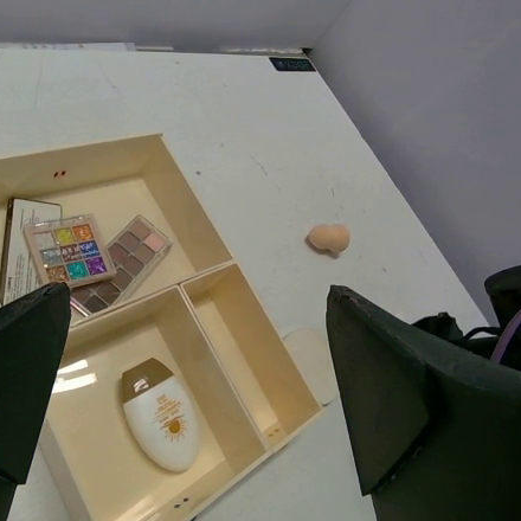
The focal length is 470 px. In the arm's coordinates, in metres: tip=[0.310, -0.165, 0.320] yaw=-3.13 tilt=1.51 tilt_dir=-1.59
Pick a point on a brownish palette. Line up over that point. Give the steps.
Brownish palette: pixel (141, 245)
Going straight down, the gripper lands at: (35, 455)
Error right in the image: about 0.062 m
Error up in the image: about 0.214 m
Image right, in the arm's axes = (cos(yaw), sin(yaw)) = (cos(-3.13), sin(-3.13)) = (-1.000, -0.012)
Image up, in the arm's axes = (-sin(yaw), cos(yaw)) = (0.012, -1.000)
Move = error right * image right + error up * image up = 0.062 * (-1.000, -0.012) + 0.214 * (0.012, -1.000) = (-0.059, -0.215) m
Goal = tip + move = (0.310, -0.165) + (-0.059, -0.215) = (0.251, -0.380) m
Length of the move = sqrt((-0.059)^2 + (-0.215)^2) = 0.223 m
Lined up to begin with (within 0.02 m)? 0.223 >= 0.02, so no
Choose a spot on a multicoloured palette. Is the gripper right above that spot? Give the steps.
Multicoloured palette: pixel (70, 255)
Going straight down, the gripper lands at: (35, 455)
Error right in the image: about -0.010 m (measured parallel to the ground, though from here the point appears right of the landing spot)
Error up in the image: about 0.174 m
Image right, in the arm's axes = (cos(yaw), sin(yaw)) = (cos(-3.13), sin(-3.13)) = (-1.000, -0.012)
Image up, in the arm's axes = (-sin(yaw), cos(yaw)) = (0.012, -1.000)
Move = error right * image right + error up * image up = -0.010 * (-1.000, -0.012) + 0.174 * (0.012, -1.000) = (0.012, -0.174) m
Goal = tip + move = (0.310, -0.165) + (0.012, -0.174) = (0.322, -0.339) m
Length of the move = sqrt(0.012^2 + (-0.174)^2) = 0.174 m
Lined up (within 0.02 m)? 0.174 >= 0.02, so no
